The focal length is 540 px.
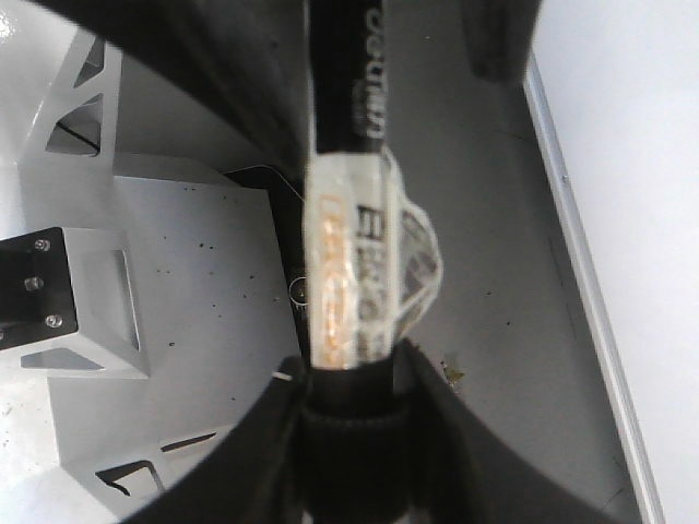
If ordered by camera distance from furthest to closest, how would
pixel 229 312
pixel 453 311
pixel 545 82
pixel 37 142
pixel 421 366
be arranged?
pixel 453 311 → pixel 229 312 → pixel 37 142 → pixel 545 82 → pixel 421 366

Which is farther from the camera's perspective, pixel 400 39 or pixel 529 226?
pixel 400 39

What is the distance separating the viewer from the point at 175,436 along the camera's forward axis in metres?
0.566

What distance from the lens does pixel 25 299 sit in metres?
0.352

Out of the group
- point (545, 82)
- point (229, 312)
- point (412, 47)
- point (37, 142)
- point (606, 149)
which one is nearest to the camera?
point (606, 149)

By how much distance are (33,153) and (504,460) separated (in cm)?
51.5

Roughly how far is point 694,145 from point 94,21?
341 mm

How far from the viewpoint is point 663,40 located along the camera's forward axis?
32.5cm

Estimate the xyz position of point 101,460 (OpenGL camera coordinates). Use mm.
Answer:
(-213, -183, -472)

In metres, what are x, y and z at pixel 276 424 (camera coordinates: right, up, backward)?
(-0.011, -0.027, -0.085)

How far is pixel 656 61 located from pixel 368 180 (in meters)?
0.316

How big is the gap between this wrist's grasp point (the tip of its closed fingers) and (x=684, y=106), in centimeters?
30.5

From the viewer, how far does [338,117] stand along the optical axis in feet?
0.310

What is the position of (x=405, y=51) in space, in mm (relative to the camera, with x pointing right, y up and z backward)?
(124, 413, -1130)

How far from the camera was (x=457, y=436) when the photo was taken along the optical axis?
0.078m

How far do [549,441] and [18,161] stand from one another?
954 millimetres

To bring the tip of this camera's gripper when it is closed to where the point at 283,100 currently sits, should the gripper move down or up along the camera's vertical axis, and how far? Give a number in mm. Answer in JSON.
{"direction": "up", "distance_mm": 58}

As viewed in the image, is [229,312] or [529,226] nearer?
[229,312]

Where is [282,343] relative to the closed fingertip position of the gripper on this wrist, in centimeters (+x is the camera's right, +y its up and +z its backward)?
(-10.2, -11.4, -71.9)

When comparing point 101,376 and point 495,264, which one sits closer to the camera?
point 101,376

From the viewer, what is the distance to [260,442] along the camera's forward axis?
0.079 meters

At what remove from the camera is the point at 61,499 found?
442mm

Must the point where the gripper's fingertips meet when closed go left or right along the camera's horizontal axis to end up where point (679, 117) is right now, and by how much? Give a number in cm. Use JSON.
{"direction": "right", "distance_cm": 19.5}

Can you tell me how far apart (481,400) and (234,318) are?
1.781 ft

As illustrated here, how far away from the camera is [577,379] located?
3.321 ft

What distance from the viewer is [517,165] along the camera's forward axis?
1077 millimetres

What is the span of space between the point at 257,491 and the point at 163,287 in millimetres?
575
